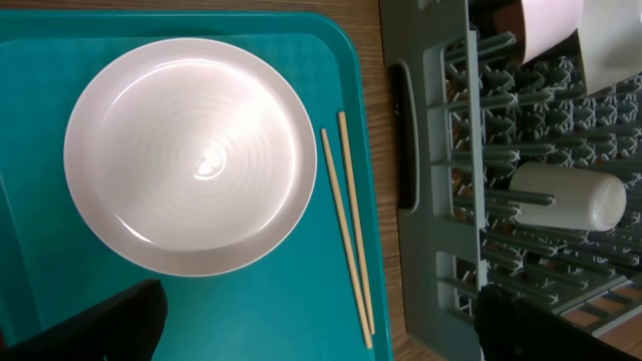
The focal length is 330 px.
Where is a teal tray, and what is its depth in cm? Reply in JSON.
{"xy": [271, 311], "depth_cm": 30.6}
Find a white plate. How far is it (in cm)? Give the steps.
Pixel: (191, 146)
Edge pixels: (64, 156), (316, 156)
Apparent size = 316 - 64 = 252 px
Actual size ≈ 18.4 cm
Depth = focal length * actual size / apparent size = 330 * 18.4 / 252 = 24.1 cm
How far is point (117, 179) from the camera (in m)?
0.244
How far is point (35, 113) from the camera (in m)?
0.226
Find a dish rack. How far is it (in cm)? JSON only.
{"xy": [466, 110], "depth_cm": 26.6}
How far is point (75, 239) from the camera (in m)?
0.241
